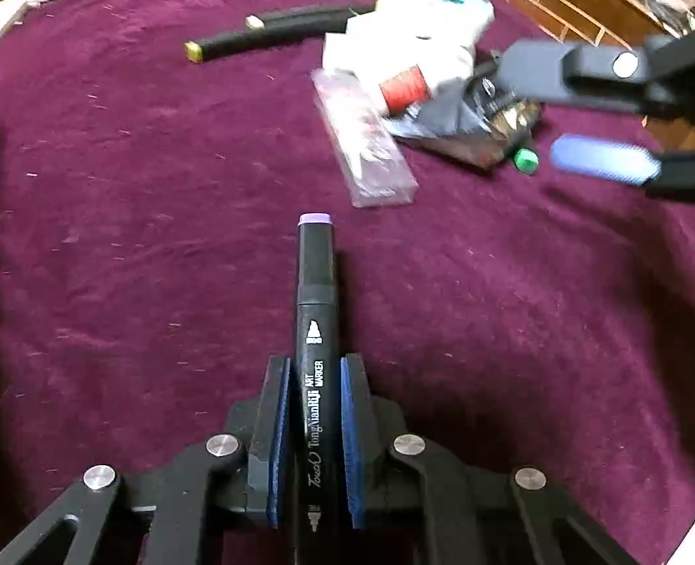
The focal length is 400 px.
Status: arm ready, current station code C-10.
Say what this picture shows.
A black gripper holds a black art marker with a purple end above a dark purple-red cloth, with other items lying further back.
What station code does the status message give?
C-10
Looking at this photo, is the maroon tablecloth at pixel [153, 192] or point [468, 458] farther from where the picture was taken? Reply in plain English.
Seen from the camera, of the maroon tablecloth at pixel [153, 192] and point [468, 458] the further one is the maroon tablecloth at pixel [153, 192].
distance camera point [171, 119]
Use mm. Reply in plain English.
Point [171, 119] sits 204 mm from the camera.
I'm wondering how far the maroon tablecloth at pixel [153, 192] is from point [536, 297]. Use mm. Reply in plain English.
The real-world distance between point [536, 297] and the maroon tablecloth at pixel [153, 192] is approximately 198 mm.
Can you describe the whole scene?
A gripper with blue pads on its fingers is holding a black marker over a wrinkled maroon cloth. Behind it are a clear plastic item, a pile of white and dark items, and more black markers. Part of another black gripper reaches in from the right.
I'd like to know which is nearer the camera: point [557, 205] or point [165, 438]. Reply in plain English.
Between point [557, 205] and point [165, 438], the lens is nearest to point [165, 438].
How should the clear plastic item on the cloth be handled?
Grip it gently by its sides so that the thin-looking plastic isn't crushed.
